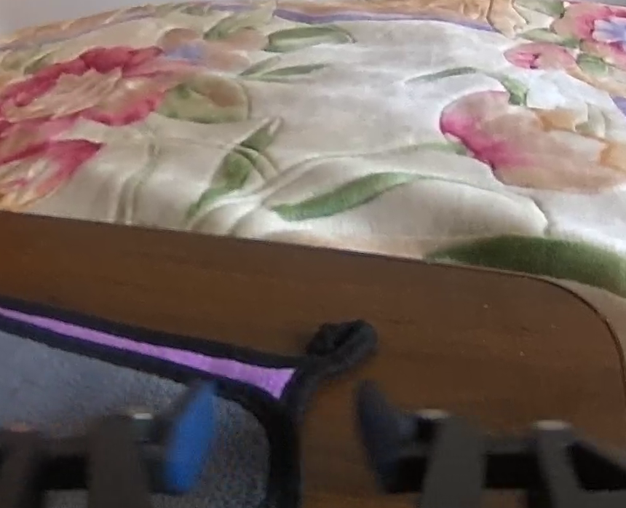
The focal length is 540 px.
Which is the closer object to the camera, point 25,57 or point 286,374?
point 286,374

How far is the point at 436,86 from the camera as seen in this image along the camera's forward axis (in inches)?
17.14

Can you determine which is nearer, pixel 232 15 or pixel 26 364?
pixel 26 364

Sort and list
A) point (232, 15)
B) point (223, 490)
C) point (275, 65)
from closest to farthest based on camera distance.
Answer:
point (223, 490) → point (275, 65) → point (232, 15)

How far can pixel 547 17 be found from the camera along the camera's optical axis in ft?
1.850

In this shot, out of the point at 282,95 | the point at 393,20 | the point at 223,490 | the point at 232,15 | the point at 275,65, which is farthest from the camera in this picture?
the point at 232,15

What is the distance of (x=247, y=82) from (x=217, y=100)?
4.1 centimetres

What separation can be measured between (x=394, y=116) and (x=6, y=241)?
282 mm

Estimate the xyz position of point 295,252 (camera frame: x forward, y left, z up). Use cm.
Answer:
(25.5, 0.8, 0.1)

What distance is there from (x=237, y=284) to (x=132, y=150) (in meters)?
0.208

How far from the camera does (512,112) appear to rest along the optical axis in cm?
38.6

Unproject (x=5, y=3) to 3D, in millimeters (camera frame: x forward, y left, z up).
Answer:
(1534, 1078, 901)

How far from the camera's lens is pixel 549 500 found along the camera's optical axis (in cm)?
6.6

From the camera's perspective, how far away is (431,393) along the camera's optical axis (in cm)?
18.7

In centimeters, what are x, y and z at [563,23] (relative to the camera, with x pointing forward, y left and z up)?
(55.2, -30.2, 27.5)

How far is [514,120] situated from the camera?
37.5 cm

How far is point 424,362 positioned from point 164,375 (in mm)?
97

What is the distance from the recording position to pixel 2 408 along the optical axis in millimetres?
174

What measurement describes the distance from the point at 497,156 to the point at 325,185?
0.393ft

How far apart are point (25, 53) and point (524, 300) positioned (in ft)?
2.472

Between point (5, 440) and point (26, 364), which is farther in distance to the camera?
point (26, 364)

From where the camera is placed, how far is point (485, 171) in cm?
32.7

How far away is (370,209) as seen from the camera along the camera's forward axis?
295 millimetres
